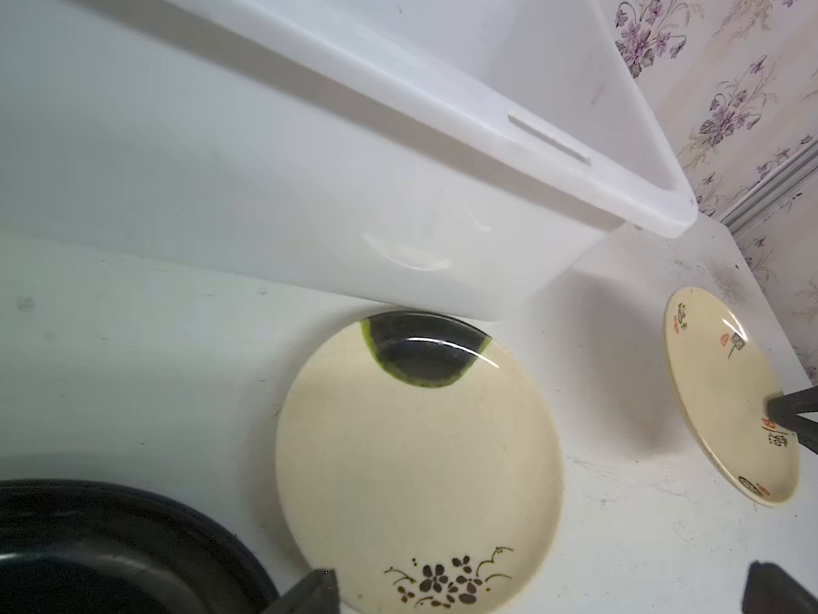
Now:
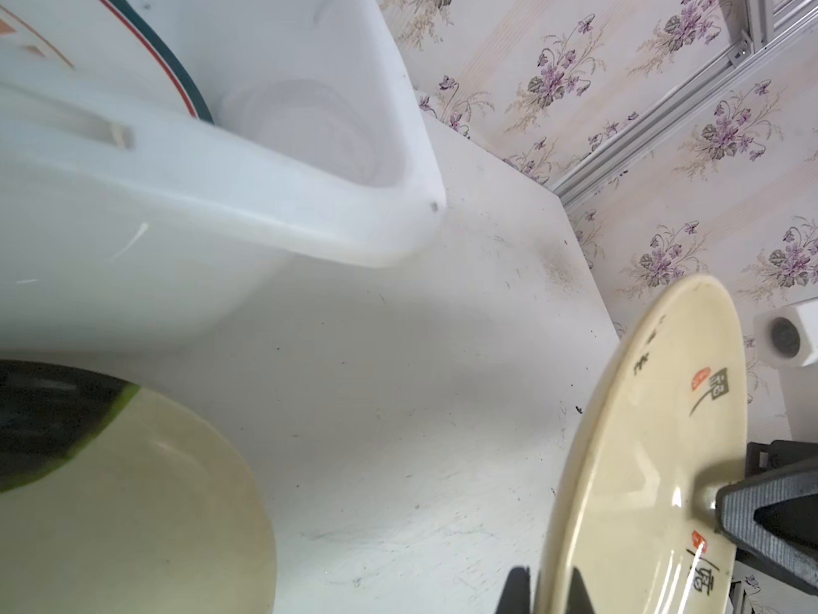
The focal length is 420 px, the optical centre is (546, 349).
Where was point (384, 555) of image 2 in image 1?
[619, 489]
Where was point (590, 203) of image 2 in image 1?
[759, 230]
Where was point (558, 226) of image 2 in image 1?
[728, 252]
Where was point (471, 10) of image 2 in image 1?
[653, 78]
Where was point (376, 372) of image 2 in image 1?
[601, 355]
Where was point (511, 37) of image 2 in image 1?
[687, 91]
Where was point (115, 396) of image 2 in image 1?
[481, 341]
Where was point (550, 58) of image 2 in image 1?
[722, 101]
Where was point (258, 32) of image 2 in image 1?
[546, 118]
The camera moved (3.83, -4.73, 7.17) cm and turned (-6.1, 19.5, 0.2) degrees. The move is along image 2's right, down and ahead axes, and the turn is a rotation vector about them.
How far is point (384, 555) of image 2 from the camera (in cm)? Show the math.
Same point in image 1: (619, 489)
Lens distortion: small, but non-square pixels can throw off triangulation
Depth by eye ≈ 23.3 cm
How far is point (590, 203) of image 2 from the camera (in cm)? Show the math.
Same point in image 1: (759, 230)
Lens distortion: small, but non-square pixels can throw off triangulation
Depth by eye ≈ 83.1 cm
